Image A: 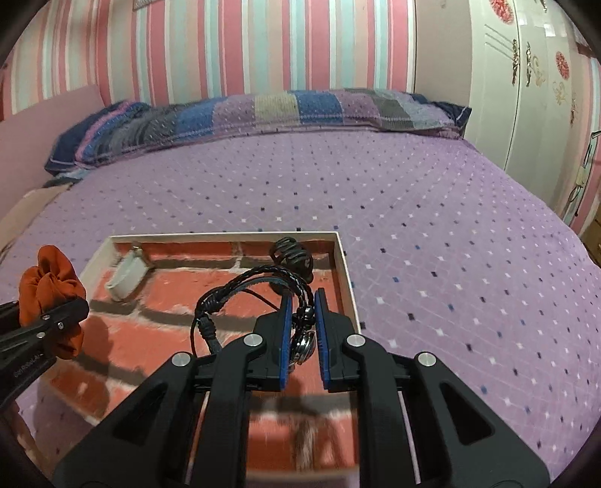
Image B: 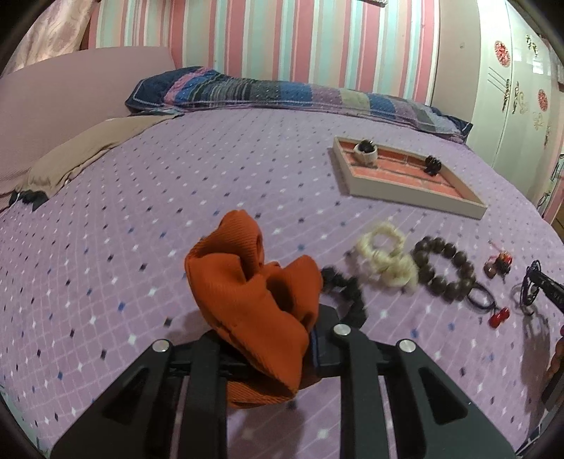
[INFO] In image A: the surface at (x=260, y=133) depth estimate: 773mm
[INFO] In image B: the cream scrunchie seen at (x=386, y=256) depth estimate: 184mm
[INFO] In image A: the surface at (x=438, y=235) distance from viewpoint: 304mm
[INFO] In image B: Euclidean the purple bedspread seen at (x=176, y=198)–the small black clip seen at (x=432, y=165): 585mm
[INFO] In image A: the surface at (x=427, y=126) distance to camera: 819mm
